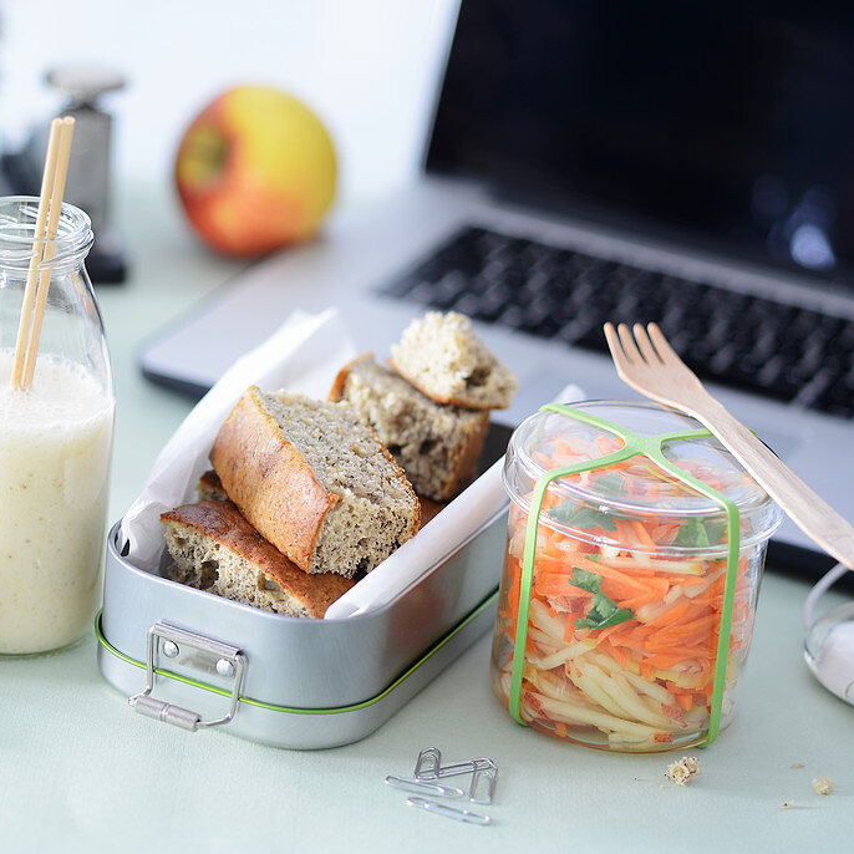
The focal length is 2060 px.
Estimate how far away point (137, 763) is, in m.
0.719
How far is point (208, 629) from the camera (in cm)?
71.2
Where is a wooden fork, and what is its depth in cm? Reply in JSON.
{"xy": [737, 438], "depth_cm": 73.9}
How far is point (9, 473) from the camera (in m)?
0.734
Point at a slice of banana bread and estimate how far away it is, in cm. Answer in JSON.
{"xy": [218, 493], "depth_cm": 77.9}
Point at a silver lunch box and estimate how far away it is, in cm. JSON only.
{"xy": [285, 651], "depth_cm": 70.5}
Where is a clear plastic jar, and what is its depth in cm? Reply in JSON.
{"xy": [15, 440], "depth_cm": 73.0}
